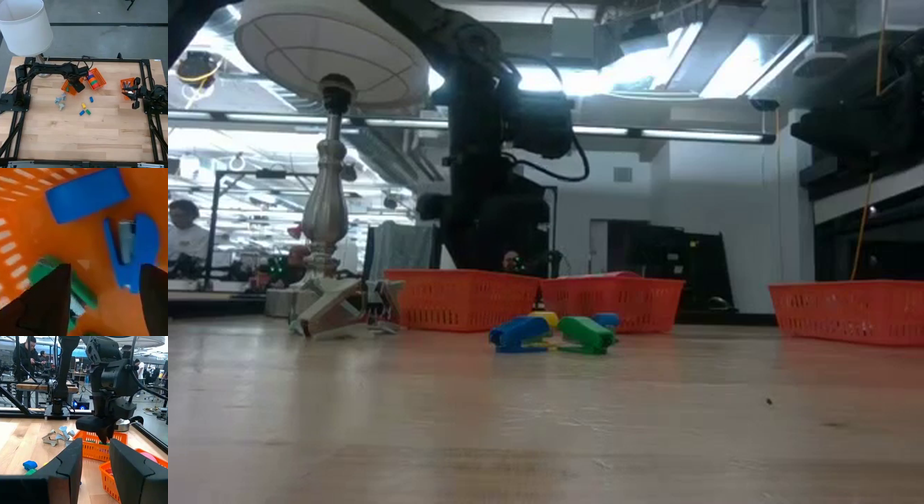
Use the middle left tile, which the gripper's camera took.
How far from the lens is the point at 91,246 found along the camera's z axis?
0.500 feet

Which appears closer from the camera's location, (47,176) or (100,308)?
(47,176)

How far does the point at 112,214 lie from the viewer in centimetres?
14.6

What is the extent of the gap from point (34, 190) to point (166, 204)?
0.227 ft

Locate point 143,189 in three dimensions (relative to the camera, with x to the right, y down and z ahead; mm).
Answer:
(31, -33, 141)

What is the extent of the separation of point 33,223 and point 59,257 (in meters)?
0.025

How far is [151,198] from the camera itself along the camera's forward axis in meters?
0.141

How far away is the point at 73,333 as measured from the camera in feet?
0.547

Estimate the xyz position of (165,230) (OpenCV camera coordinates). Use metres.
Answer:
(0.043, -0.012, 0.145)

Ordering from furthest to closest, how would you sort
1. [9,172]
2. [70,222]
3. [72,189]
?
[70,222] → [72,189] → [9,172]

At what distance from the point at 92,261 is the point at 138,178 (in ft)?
0.168

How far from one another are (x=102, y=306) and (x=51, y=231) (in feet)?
0.171

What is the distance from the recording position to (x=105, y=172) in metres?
0.123

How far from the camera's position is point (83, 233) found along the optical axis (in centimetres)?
15.1

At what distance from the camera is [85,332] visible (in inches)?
6.55

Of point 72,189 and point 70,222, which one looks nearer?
point 72,189

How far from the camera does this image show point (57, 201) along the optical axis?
0.123 meters

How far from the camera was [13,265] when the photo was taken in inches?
5.72

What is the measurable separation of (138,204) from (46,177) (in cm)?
5.0

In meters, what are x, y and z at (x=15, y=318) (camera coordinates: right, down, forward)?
(-0.016, 0.015, 0.063)

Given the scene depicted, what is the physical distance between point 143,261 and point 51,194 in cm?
5.4

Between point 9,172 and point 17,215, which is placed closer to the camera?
point 9,172

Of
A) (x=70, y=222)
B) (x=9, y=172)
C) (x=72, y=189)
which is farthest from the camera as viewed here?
(x=70, y=222)
